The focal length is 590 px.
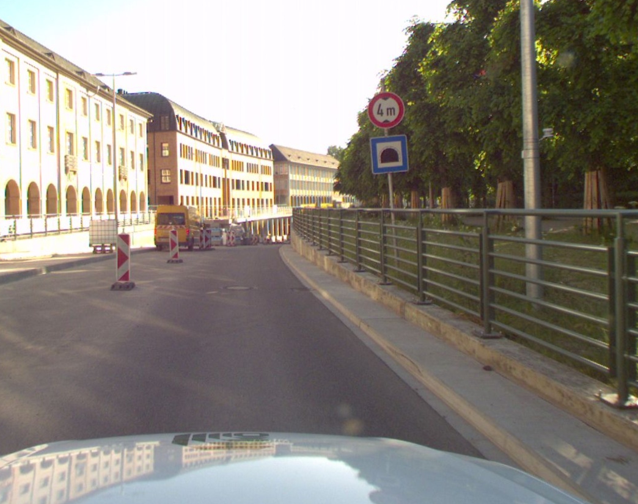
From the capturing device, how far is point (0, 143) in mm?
34434

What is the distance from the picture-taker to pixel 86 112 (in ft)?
166

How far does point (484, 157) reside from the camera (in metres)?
24.3

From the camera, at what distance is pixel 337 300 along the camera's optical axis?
10226mm

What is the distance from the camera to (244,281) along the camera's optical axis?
1410cm

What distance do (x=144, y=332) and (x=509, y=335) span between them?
4.35 metres

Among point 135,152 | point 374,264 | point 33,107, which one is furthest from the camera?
point 135,152

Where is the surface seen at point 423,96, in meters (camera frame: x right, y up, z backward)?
(3.87, 6.02, -23.94)

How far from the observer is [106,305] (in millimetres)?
9833

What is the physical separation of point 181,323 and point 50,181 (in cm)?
3978

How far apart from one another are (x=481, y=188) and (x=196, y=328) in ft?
150

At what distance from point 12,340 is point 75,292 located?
16.1 feet

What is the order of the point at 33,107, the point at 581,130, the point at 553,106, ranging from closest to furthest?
the point at 553,106 < the point at 581,130 < the point at 33,107

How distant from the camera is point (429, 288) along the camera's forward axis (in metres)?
8.47

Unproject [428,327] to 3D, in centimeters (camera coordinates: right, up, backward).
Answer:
(121, -88, -752)

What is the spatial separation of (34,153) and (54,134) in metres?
4.24

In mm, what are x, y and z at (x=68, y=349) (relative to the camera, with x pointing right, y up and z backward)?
(-2890, -1111, -6480)

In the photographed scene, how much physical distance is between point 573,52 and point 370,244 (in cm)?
779

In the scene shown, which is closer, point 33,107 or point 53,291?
point 53,291

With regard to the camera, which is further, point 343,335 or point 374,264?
point 374,264

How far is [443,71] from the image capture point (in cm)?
2344

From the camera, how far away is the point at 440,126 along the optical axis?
76.7 ft

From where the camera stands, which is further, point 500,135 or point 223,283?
point 500,135
